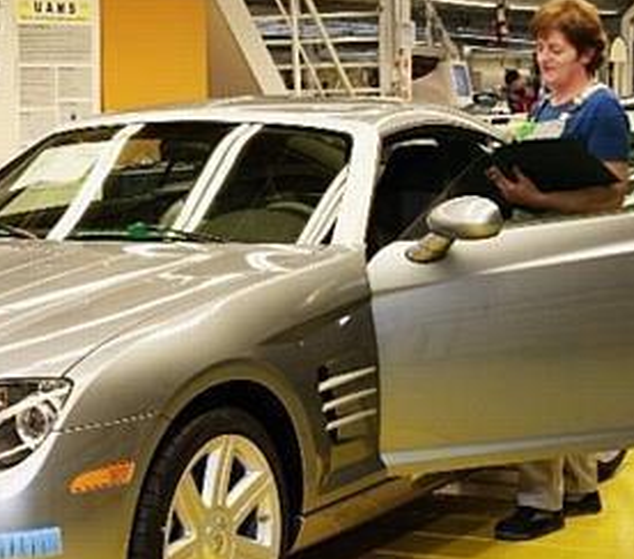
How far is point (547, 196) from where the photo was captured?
5128 millimetres

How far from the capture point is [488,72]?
109 feet

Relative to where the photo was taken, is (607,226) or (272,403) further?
(607,226)

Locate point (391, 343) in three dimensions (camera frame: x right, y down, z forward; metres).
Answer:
(0.19, 0.17, 4.57)

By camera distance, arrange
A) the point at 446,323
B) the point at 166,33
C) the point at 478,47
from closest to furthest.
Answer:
the point at 446,323
the point at 166,33
the point at 478,47

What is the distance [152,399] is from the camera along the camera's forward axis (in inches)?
150

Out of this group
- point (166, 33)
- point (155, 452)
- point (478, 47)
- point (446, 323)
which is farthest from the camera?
point (478, 47)

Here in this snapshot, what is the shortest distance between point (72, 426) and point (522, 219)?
186 centimetres

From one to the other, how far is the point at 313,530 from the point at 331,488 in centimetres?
11

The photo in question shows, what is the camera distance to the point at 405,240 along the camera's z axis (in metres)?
4.78

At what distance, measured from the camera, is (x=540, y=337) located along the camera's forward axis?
4.87 meters

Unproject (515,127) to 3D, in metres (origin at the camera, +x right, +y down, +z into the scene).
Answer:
(0.62, -0.48, 5.58)

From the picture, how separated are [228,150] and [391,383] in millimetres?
895

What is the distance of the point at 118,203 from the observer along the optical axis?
496cm

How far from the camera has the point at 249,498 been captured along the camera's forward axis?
4.12 metres

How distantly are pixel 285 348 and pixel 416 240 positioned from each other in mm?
705

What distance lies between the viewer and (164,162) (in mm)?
5082

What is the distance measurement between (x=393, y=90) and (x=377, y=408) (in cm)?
1114

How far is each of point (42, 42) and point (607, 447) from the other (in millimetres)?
6773

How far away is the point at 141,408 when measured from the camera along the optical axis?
3776 millimetres

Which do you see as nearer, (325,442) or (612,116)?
(325,442)

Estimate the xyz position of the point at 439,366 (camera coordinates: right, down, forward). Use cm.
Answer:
(32, 23, 465)

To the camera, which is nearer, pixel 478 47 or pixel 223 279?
pixel 223 279
